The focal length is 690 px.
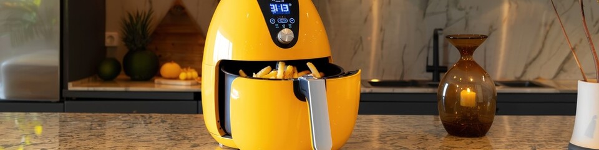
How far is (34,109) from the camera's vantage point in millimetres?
2998

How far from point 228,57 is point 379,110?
174cm

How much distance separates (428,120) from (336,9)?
5.90 ft

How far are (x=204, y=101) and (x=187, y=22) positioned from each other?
2122 mm

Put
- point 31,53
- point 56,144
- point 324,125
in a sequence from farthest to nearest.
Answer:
point 31,53 → point 56,144 → point 324,125

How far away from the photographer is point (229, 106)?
1.30 metres

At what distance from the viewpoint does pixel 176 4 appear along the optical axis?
3443 mm

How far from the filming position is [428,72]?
3.47 metres

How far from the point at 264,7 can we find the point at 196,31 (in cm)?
218

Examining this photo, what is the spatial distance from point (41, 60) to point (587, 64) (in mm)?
2614

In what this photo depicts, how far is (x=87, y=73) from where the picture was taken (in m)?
3.20

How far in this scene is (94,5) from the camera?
10.7ft

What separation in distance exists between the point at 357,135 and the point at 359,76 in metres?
0.23

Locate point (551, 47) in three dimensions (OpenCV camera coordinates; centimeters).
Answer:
(127, -14, 348)

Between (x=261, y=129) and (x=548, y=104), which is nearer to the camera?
(x=261, y=129)

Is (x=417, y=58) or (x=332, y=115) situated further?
(x=417, y=58)

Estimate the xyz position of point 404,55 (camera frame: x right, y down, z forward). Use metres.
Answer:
(0.53, -0.10, 3.50)

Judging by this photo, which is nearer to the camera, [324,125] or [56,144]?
[324,125]

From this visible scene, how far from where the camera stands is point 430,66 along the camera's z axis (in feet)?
11.2

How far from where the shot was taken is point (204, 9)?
11.3 ft

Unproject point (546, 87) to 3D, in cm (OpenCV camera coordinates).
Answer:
(111, 6, 309)

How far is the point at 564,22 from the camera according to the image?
3.42m

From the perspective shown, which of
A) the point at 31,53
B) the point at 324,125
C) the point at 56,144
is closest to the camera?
the point at 324,125
